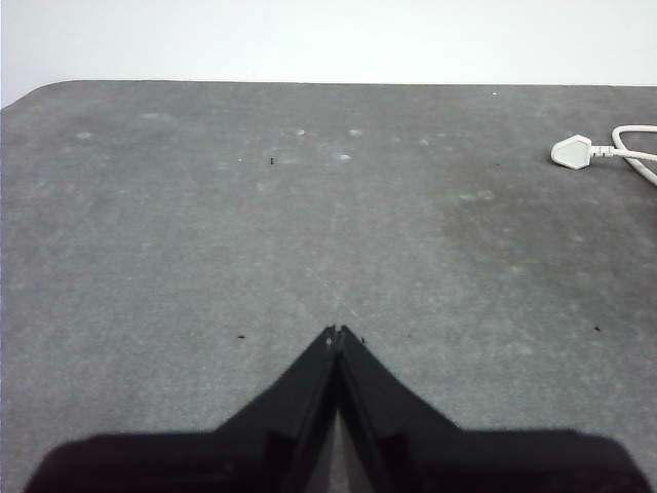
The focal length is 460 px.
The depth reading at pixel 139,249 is 34 centimeters.
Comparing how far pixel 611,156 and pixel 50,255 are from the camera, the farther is pixel 611,156.
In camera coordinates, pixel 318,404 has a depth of 9 centimeters.
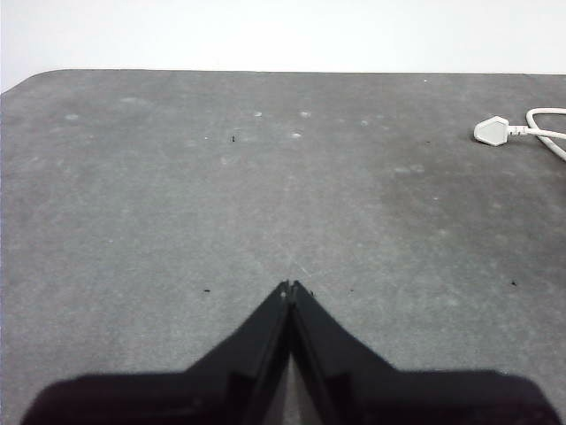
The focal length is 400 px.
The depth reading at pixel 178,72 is 68 centimeters.
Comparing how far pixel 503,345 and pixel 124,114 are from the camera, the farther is pixel 124,114.
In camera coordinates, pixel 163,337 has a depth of 24 centimeters.
